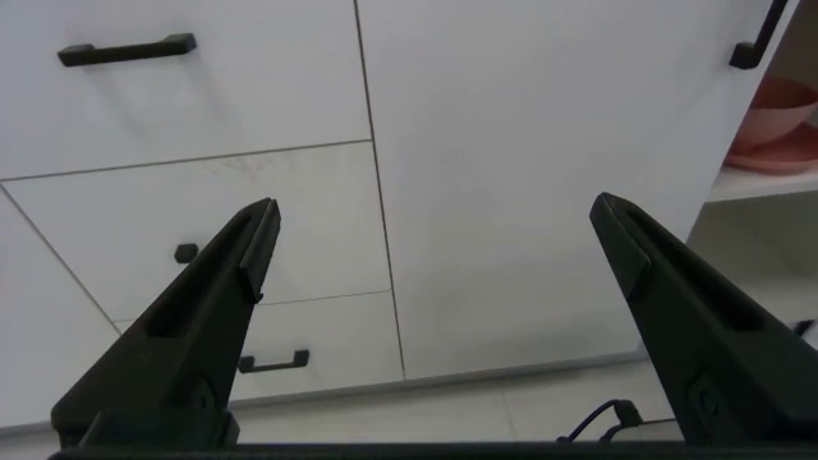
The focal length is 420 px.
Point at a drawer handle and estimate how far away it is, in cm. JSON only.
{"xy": [81, 55], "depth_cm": 33.5}
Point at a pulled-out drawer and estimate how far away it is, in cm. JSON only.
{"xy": [115, 217], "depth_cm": 45.8}
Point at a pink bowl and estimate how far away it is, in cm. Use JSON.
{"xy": [782, 115], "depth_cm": 54.0}
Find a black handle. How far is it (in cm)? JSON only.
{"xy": [748, 53], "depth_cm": 38.5}
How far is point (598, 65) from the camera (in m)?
0.391
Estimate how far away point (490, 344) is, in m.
0.651
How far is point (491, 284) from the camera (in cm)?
56.7
